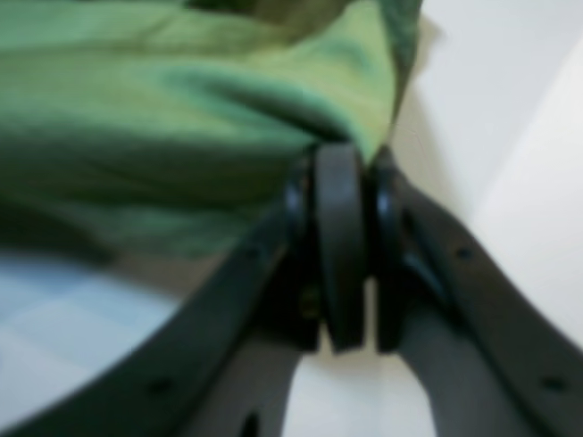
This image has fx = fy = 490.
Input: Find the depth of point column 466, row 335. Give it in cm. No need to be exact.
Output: 7
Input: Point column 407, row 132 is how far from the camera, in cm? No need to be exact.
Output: 25
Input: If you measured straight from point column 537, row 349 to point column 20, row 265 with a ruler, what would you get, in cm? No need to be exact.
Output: 22
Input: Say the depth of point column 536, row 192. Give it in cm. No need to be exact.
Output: 26
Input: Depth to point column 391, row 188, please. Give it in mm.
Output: 98
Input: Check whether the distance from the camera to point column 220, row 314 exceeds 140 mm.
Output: No
